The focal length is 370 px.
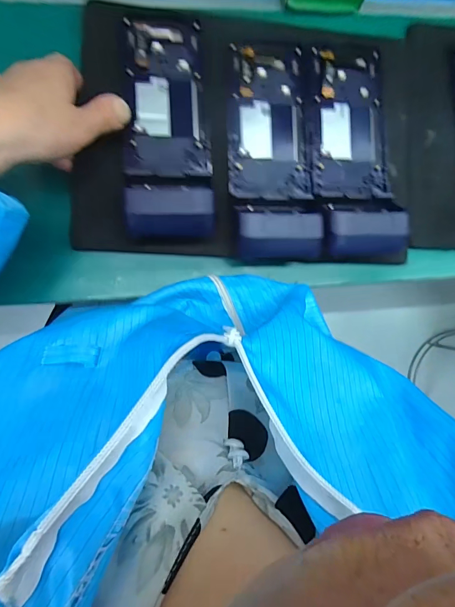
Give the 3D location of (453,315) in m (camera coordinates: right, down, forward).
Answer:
(0.778, 0.041, 1.271)

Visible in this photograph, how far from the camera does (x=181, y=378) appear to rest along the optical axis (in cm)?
23.9

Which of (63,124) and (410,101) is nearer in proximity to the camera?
(63,124)

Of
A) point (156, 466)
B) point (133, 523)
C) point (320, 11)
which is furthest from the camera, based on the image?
point (320, 11)

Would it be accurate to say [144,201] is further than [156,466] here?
Yes

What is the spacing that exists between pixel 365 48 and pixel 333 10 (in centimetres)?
5.3

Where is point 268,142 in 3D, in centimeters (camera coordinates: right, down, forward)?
(4.1, -16.2, 37.0)

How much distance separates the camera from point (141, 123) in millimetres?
352

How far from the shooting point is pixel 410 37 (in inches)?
16.07

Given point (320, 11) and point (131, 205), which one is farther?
point (320, 11)

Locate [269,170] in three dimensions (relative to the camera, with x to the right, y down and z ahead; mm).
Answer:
(42, -134, 369)

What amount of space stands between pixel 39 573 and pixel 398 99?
1.570 ft

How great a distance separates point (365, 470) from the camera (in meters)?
0.244

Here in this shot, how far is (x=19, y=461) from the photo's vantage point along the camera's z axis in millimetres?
196

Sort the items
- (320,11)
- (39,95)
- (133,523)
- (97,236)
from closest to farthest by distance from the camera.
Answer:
(133,523) < (39,95) < (97,236) < (320,11)

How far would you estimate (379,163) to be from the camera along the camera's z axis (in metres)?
0.383

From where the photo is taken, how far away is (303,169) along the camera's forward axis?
0.373 meters

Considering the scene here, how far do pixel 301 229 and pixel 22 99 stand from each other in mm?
235

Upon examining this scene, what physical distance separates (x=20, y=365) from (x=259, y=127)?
30.2cm

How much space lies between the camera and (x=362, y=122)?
38.5 cm

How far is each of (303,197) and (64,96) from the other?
0.220m

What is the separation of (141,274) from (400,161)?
30.1 centimetres

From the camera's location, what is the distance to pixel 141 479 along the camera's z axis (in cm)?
15.4
